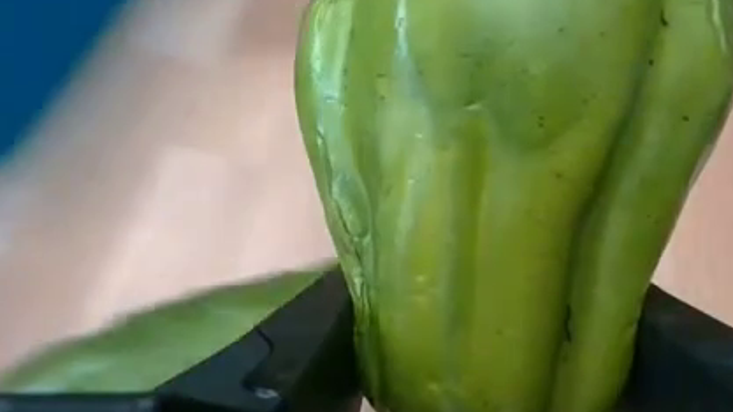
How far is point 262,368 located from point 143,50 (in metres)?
0.264

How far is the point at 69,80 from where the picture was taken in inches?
11.12

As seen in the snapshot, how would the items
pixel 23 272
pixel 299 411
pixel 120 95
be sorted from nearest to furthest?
pixel 299 411 < pixel 23 272 < pixel 120 95

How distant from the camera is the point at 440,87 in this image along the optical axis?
0.070 metres

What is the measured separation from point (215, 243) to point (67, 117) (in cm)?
9.7

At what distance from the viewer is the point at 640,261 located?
7.3cm

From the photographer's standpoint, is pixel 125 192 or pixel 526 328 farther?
pixel 125 192

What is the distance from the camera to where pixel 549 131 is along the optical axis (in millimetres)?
67

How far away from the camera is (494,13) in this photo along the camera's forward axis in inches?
2.64

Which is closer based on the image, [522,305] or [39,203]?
[522,305]

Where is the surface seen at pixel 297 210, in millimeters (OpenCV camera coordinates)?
(-30, 2, 255)

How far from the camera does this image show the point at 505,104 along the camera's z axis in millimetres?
68

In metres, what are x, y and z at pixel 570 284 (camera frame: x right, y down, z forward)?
(0.027, 0.010, 0.073)

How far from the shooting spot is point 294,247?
0.814 feet

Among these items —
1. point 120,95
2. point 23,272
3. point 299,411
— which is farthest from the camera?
point 120,95

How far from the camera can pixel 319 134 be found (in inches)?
3.37

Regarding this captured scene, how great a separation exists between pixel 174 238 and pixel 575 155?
21.2 centimetres

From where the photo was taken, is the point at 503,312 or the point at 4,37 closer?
the point at 503,312

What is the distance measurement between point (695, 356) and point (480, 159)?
0.114ft

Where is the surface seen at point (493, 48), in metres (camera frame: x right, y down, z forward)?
(0.015, -0.019, 0.067)

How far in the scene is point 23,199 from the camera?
256mm

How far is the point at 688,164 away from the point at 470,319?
35 millimetres

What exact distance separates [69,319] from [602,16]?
0.765 ft
